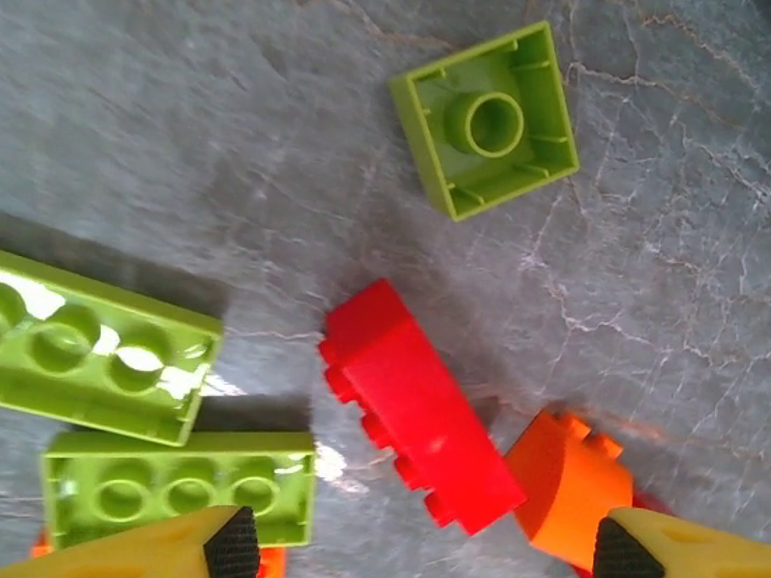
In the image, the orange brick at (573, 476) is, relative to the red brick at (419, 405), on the right.
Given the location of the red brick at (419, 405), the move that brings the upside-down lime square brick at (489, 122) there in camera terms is 1.6 centimetres left, 6.4 centimetres down and 0.3 centimetres forward.
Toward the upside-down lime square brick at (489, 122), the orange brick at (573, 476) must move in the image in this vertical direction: up.
